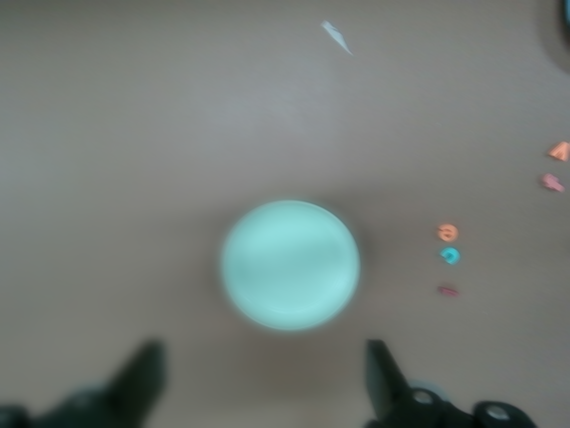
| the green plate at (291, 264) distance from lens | 52.1 centimetres. |
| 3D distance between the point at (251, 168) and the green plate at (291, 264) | 15.3 centimetres. |
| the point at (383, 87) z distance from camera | 47.6 centimetres. |
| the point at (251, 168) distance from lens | 49.7 centimetres. |
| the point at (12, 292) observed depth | 52.9 centimetres. |
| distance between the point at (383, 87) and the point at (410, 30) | 8.0 centimetres. |
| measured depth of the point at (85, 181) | 49.7 centimetres. |
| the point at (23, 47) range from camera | 46.0 centimetres. |
